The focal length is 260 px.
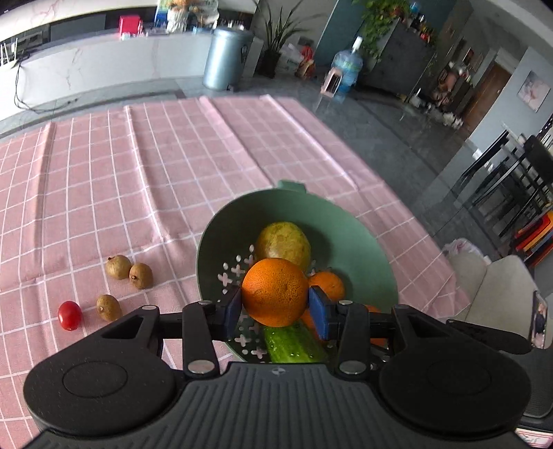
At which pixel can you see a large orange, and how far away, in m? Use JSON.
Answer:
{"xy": [275, 292], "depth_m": 0.136}

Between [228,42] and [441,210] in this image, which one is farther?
[441,210]

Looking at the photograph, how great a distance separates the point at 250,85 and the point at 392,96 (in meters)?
2.37

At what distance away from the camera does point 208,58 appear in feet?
4.22

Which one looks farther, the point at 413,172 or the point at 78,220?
the point at 413,172

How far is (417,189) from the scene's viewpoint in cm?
146.6

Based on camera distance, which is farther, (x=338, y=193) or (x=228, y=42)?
(x=228, y=42)

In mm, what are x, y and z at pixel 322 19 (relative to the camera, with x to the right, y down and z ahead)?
(403, -1906, 1716)

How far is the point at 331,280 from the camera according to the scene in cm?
26.9

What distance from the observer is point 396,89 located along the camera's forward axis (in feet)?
8.72

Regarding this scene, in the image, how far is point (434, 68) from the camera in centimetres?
284.2

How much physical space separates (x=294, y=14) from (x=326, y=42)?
0.51m

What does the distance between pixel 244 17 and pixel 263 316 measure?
82.34 inches

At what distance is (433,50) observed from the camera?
2.26 meters

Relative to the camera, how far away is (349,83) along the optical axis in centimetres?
204.0

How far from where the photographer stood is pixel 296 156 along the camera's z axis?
457mm

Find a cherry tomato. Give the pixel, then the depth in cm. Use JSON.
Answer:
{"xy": [70, 315], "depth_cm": 17.2}

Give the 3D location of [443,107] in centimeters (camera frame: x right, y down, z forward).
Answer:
(312.8, -232.2, 371.1)

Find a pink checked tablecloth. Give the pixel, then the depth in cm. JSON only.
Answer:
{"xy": [145, 180], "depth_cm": 31.2}

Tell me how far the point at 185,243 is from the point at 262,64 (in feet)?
6.27
